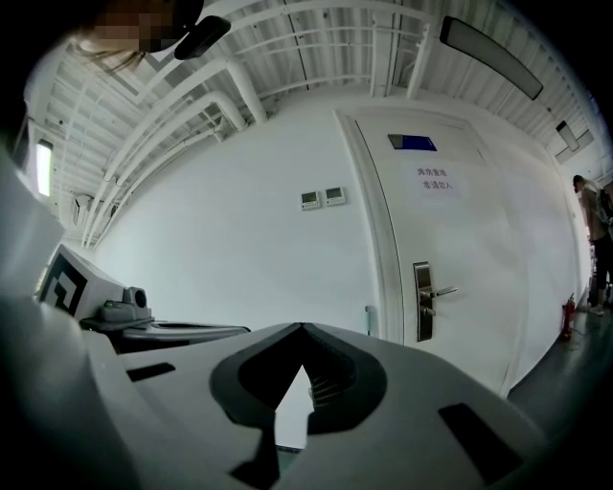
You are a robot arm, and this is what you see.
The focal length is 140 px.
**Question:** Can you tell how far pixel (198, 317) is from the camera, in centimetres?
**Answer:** approx. 67.5 cm

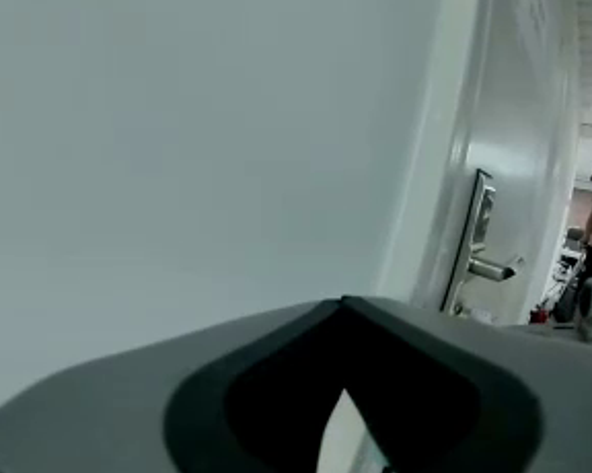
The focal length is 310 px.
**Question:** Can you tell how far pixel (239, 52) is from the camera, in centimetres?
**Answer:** approx. 12.8 cm

